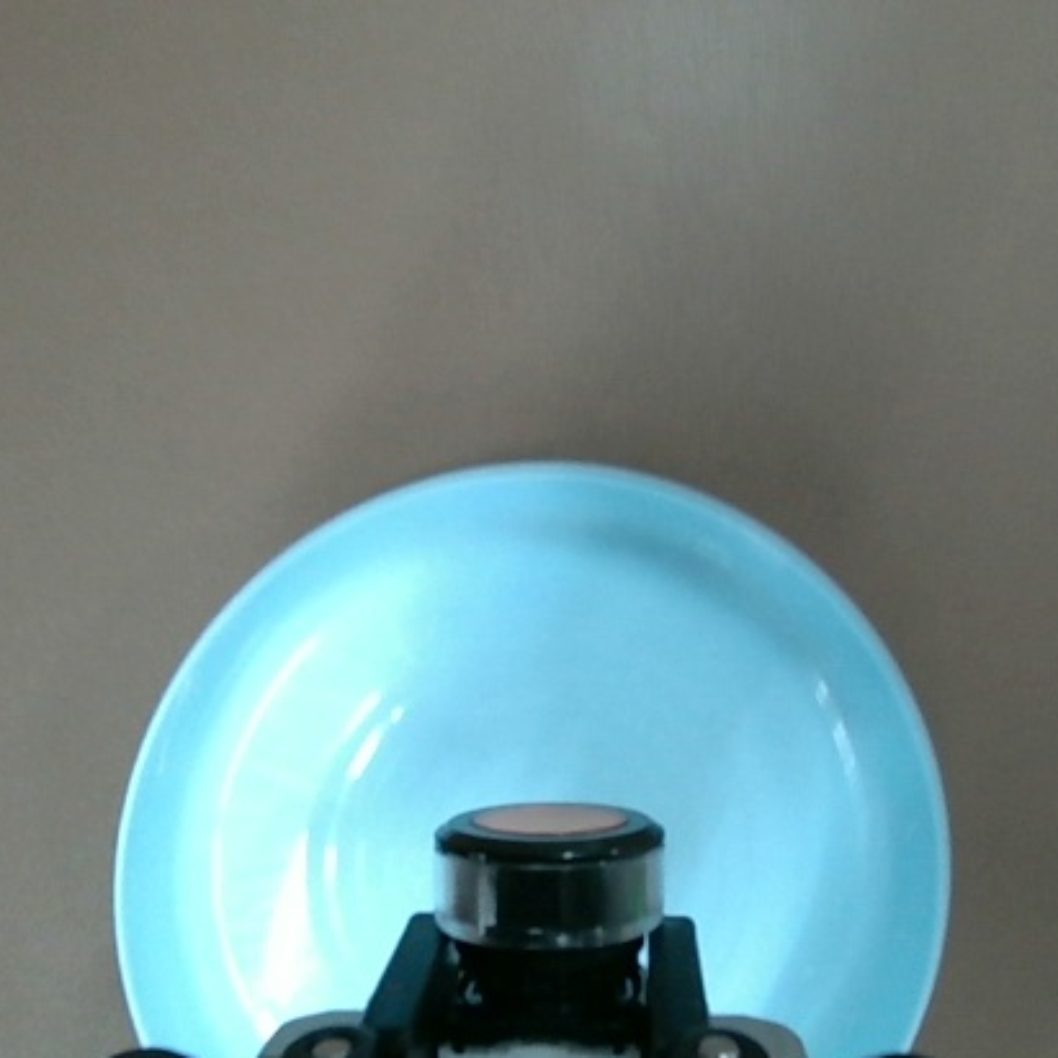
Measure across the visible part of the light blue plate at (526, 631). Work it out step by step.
Real span ≈ 17.8 cm
Opposite edges: (134, 773), (935, 769)
Span in the image = √((935 − 134)² + (773 − 769)²) = 801 px
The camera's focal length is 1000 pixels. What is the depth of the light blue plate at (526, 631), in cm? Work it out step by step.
Depth = focal length × real span ÷ span in the image = 1000 × 17.8 ÷ 801 = 22.2 cm
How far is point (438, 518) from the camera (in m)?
0.224
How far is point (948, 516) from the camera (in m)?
0.256
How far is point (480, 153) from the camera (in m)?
0.242
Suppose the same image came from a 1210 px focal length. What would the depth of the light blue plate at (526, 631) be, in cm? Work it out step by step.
Depth = focal length × real span ÷ span in the image = 1210 × 17.8 ÷ 801 = 26.9 cm
